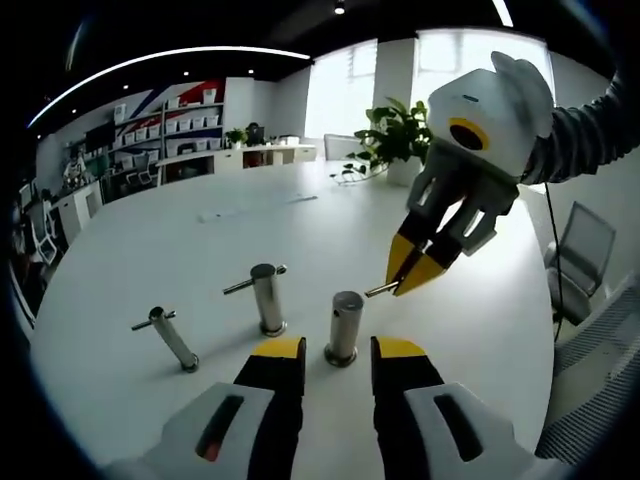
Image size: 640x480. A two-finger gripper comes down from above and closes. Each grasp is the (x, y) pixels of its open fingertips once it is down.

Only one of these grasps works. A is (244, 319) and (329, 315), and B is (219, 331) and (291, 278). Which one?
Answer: B

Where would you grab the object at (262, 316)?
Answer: [[218, 313], [301, 291]]

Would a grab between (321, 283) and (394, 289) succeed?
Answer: No

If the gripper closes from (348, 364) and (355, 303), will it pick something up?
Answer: Yes

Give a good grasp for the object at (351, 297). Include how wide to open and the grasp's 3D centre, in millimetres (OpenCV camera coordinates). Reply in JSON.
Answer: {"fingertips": [[304, 325], [382, 335]], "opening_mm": 56, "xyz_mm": [7, 61, 140]}

